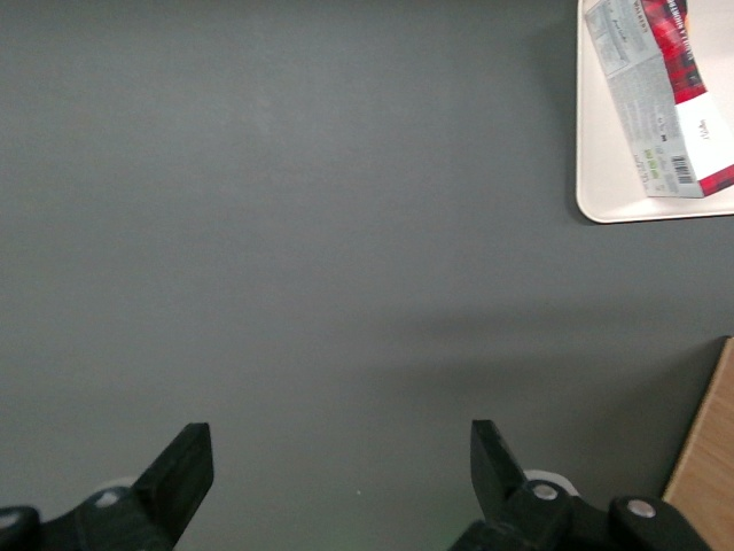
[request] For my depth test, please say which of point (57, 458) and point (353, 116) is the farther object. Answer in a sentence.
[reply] It's point (57, 458).
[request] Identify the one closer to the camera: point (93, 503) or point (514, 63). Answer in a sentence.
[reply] I'd say point (93, 503).
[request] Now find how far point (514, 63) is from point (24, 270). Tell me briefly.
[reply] About 622 mm apart.
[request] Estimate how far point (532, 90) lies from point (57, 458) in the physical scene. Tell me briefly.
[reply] Best guess: 744 mm.
